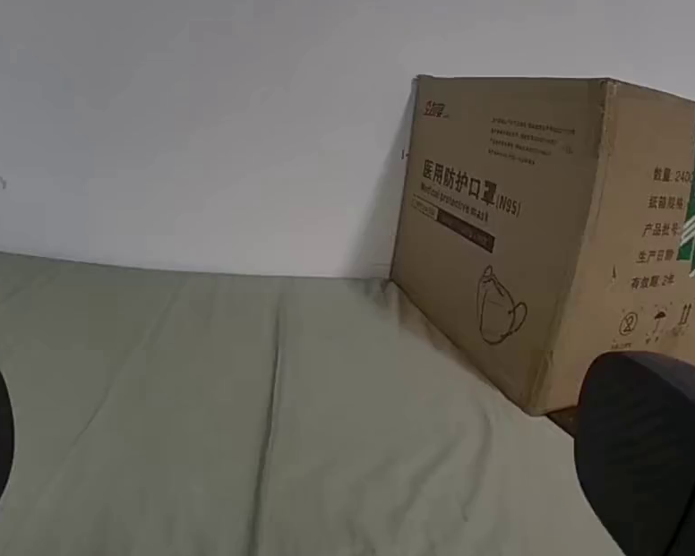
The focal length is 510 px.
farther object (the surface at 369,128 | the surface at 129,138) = surface at 369,128
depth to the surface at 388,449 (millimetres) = 637
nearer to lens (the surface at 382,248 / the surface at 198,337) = surface at 198,337
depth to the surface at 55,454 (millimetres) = 494
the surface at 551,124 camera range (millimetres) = 705
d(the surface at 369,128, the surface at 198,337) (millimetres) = 610
